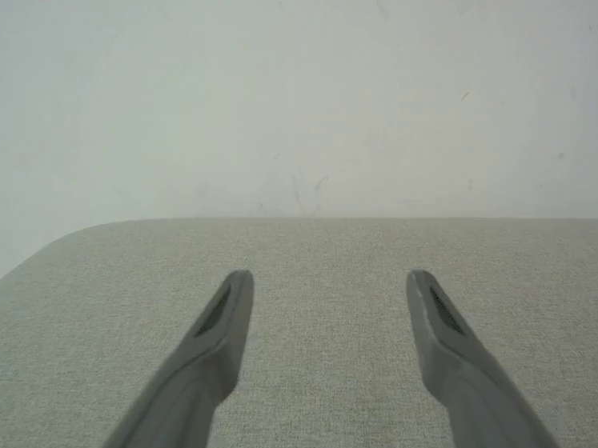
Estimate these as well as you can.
- What distance separates the spot at (470, 278) from the spot at (567, 32), in mm? Roughly is fine.
- Straight line: 382 millimeters.
- The spot at (307, 159) from the spot at (167, 288), distance, in mm? Roughly is fine.
- 312 millimeters
- Looking at this photo, what's the depth of the spot at (470, 278), in mm? Roughly is fine.
- It's about 323 millimeters away.
- Work out how far the spot at (375, 208) is from the camera's viewpoint. Give it in mm. Roughly is fine.
- I'd estimate 621 millimeters.
- Give me the range from the camera to the spot at (167, 288). Give it in mm. Roughly is fine.
- Roughly 352 millimeters.
- Tell me the distance from the camera to the spot at (307, 159). Give it in mm. Roughly is fine.
- The depth is 596 millimeters.
- What's the depth to the spot at (218, 4), in mm? Roughly is fine.
- It's roughly 511 millimeters from the lens.
